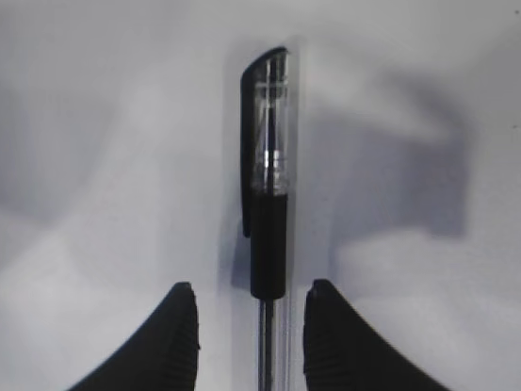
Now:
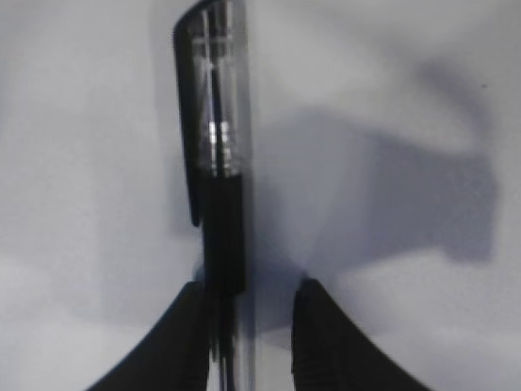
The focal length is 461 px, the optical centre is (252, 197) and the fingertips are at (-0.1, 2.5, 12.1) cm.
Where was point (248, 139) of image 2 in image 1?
[294, 162]
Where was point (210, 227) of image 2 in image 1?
[257, 238]
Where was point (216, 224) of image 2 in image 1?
[262, 236]
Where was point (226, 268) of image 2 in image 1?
[270, 272]
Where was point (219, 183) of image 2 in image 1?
[268, 200]
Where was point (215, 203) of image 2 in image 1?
[264, 217]
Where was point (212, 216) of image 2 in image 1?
[260, 229]
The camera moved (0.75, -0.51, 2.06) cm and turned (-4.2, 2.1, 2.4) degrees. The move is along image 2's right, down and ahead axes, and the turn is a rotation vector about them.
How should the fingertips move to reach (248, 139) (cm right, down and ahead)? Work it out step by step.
Same point in image 1: (294, 162)
Lens distortion: small
Corrected for the turn = (294, 162) rotated by (4.2, -2.1, -2.4) degrees = (275, 127)
Shift in x = 275 - 248 = 27 px
Pixels from centre = 275 - 252 = 23 px
Depth = (focal length * move right - pixels from centre * move ahead) / shift = (461 * 0.75 - 23 * 2.06) / 27 = (345.75 - 47.38) / 27 = 298.37 / 27 = 11.1 cm
Right of the camera = (x - centre x) * depth / focal length = (248 - 252) * 11.1 / 461 = -0.1 cm
Down from the camera = (y - centre y) * depth / focal length = (139 - 197) * 11.1 / 461 = -1.4 cm
From the fingertips = (right, down, depth) - fingertips = (-0.1, -1.4, 11.1) - (-0.1, 2.5, 12.1) = (0.0, -3.9, -1.0) cm
Would closing now pinch that exact spot? no
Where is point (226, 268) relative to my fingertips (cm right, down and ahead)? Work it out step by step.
Same point in image 1: (270, 272)
Lens distortion: small
Corrected for the turn = (270, 272) rotated by (4.2, -2.1, -2.4) degrees = (255, 237)
Shift in y = 237 - 268 = -31 px
Pixels from centre = 237 - 197 = 40 px
Depth = (focal length * move down - pixels from centre * move ahead) / shift = (461 * (-0.51) - 40 * 2.06) / (-31) = (-235.11 - 82.4) / (-31) = -317.51 / (-31) = 10.2 cm
Right of the camera = (x - centre x) * depth / focal length = (226 - 252) * 10.2 / 461 = -0.6 cm
Down from the camera = (y - centre y) * depth / focal length = (268 - 197) * 10.2 / 461 = 1.6 cm
From the fingertips = (right, down, depth) - fingertips = (-0.6, 1.6, 10.2) - (-0.1, 2.5, 12.1) = (-0.5, -0.9, -1.9) cm
Would closing now pinch that exact spot? maybe
